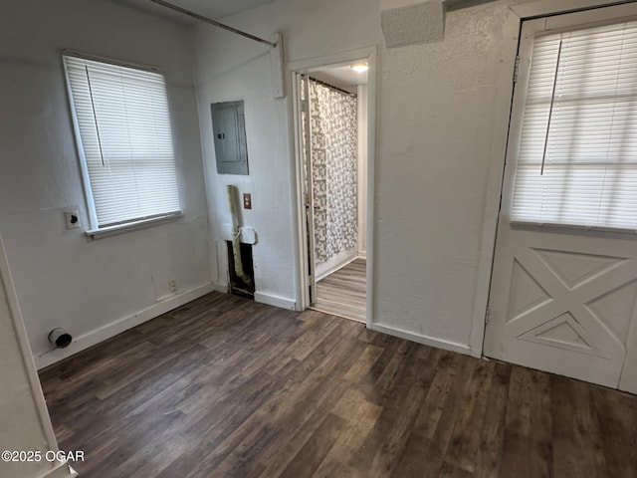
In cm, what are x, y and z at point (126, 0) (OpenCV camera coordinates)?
(-142, -176, 247)

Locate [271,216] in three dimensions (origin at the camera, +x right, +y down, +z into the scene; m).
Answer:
(-0.43, -0.20, 3.02)

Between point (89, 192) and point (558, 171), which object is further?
point (89, 192)

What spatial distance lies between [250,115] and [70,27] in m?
1.31

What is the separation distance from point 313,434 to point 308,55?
2.49 metres

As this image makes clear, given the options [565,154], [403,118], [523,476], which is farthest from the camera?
[403,118]

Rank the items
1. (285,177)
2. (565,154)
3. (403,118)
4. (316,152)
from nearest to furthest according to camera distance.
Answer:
(565,154), (403,118), (285,177), (316,152)

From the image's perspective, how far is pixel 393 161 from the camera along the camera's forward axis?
2.32m

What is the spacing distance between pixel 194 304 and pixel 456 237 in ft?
8.06

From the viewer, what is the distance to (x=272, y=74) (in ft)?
8.69

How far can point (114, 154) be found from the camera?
8.43 ft

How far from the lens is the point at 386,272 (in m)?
2.54

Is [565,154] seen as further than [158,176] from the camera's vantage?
No

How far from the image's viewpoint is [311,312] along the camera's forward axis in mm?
3061

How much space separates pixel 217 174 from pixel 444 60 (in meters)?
2.18

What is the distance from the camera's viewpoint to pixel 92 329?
2.58 metres

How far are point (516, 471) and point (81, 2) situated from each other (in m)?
3.76

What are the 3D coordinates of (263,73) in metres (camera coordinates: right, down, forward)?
(-0.45, -1.35, 2.71)

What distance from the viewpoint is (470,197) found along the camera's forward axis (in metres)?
2.12

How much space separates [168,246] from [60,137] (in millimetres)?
1169

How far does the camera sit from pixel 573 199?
6.19ft

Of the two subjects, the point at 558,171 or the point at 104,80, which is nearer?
the point at 558,171

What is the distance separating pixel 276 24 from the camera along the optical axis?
2.56 m
